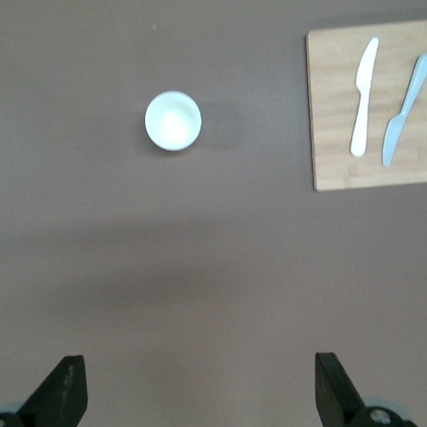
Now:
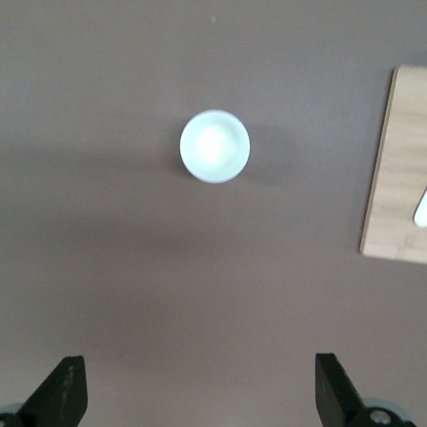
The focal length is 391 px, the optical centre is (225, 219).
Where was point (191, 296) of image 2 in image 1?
[184, 258]
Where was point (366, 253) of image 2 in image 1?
[320, 188]
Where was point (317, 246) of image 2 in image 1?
[279, 192]
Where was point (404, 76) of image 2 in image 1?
[314, 38]
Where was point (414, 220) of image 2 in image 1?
[351, 152]
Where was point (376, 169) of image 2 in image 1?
[310, 118]
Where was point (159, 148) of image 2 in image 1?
[132, 138]
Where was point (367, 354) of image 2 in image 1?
[342, 278]
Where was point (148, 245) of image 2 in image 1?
[139, 221]
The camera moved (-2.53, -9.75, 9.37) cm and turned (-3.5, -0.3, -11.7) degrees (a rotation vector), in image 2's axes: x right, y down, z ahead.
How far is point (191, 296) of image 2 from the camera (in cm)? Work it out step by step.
Same point in image 1: (184, 258)
Lens distortion: small
Corrected for the turn = (184, 258) rotated by (3.5, 0.3, 11.7) degrees = (182, 225)
Parallax in y = 225 - 296 = -71 px
Pixels from centre = 225 - 219 = 6 px
Depth = (focal length × move down - pixels from centre × move ahead) / parallax = (391 × (-9.75) - 6 × 9.37) / (-71) = (-3812.25 - 56.22) / (-71) = -3868.47 / (-71) = 54.5 cm
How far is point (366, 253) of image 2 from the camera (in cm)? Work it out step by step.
Same point in image 1: (320, 188)
Lens distortion: small
Corrected for the turn = (320, 188) rotated by (3.5, 0.3, 11.7) degrees = (329, 184)
Parallax in y = 184 - 253 = -69 px
Pixels from centre = 184 - 219 = -35 px
Depth = (focal length × move down - pixels from centre × move ahead) / parallax = (391 × (-9.75) - (-35) × 9.37) / (-69) = (-3812.25 - (-327.95)) / (-69) = -3484.3 / (-69) = 50.5 cm
